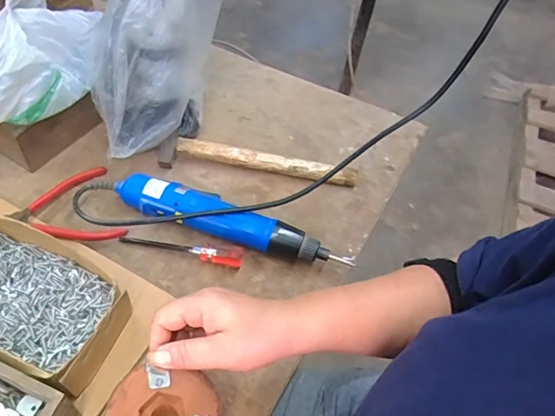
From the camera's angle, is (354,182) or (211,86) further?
(211,86)

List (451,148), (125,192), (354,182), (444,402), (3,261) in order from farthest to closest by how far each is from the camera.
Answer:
(451,148) > (354,182) > (125,192) > (3,261) > (444,402)

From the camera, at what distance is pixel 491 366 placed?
20.8 cm

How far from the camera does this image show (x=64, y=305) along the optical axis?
1.298ft

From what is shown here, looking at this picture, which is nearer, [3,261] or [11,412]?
[11,412]

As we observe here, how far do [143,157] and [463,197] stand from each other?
1198mm

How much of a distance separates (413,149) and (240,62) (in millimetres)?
299

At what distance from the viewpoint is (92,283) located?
0.405m

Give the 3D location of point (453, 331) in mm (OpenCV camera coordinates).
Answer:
(91, 65, 248)

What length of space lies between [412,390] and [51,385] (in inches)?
10.50

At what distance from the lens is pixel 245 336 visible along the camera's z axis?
307 mm

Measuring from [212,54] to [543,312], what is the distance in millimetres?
632

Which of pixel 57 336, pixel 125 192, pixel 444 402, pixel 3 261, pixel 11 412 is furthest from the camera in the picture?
pixel 125 192

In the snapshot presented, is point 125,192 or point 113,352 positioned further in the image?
point 125,192

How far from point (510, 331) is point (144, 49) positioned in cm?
50.0

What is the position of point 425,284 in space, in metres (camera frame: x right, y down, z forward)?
(0.108, 0.057, 0.351)

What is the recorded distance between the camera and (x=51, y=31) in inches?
19.44

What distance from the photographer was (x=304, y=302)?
33.5 cm

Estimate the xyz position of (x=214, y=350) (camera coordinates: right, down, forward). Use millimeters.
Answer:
(-44, 97, 306)

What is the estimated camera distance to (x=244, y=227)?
49.2 cm

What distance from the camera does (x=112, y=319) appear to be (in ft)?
1.234

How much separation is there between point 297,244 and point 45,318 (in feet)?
0.853

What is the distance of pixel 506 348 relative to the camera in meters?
0.210
